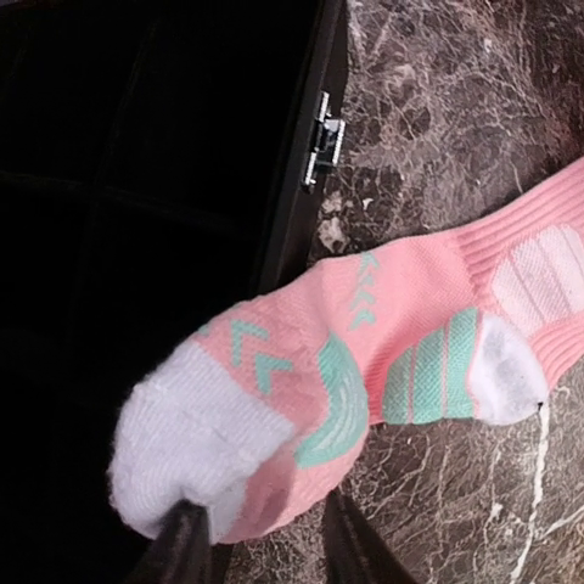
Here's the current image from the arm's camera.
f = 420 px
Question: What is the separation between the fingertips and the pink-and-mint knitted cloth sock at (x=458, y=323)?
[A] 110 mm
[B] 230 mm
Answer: [A]

